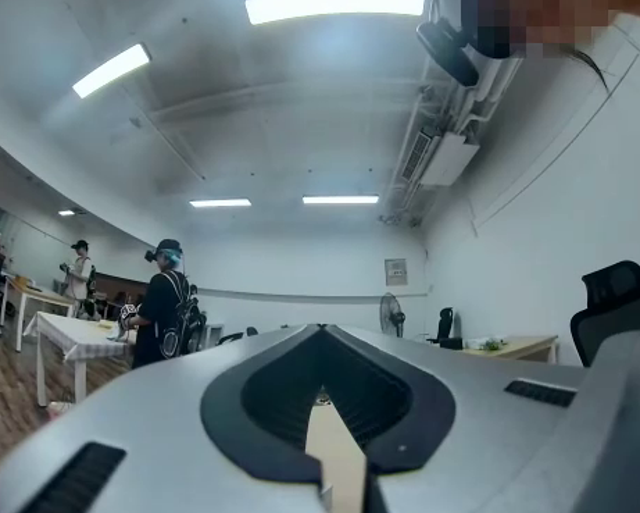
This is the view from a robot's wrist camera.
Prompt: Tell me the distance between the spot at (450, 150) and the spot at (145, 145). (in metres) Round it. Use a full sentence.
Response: The 3D distance between the spot at (450, 150) and the spot at (145, 145) comes to 4.74 m.

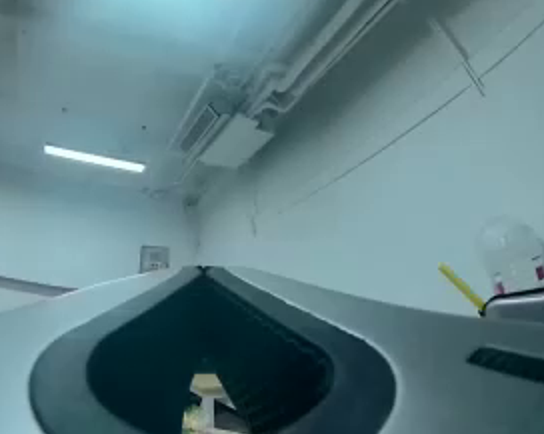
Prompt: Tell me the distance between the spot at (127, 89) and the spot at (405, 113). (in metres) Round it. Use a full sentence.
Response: The 3D distance between the spot at (127, 89) and the spot at (405, 113) comes to 2.81 m.

